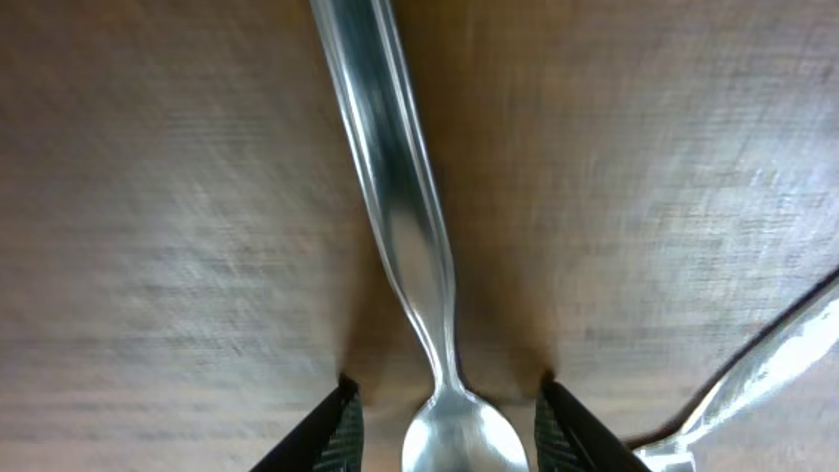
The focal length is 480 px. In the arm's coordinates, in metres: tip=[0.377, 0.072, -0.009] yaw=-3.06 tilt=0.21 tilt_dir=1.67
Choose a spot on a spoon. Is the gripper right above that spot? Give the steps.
Spoon: pixel (466, 465)
Where the gripper would land: (448, 408)
Offset right in the picture ≈ 0.004 m
Offset up in the picture ≈ -0.014 m
Picture right, in the arm's axes = (cos(yaw), sin(yaw)) = (cos(-3.06), sin(-3.06)) = (-0.997, -0.082)
Picture up, in the arm's axes = (-sin(yaw), cos(yaw)) = (0.082, -0.997)
Move = offset right · picture right + offset up · picture up = 0.004 · (-0.997, -0.082) + (-0.014) · (0.082, -0.997) = (-0.005, 0.014) m
Target = tip + move = (0.377, 0.072) + (-0.005, 0.014) = (0.372, 0.086) m
Length of the move = √((-0.005)² + 0.014²) = 0.015 m
Lined up (within 0.02 m)? 0.015 < 0.02, so yes
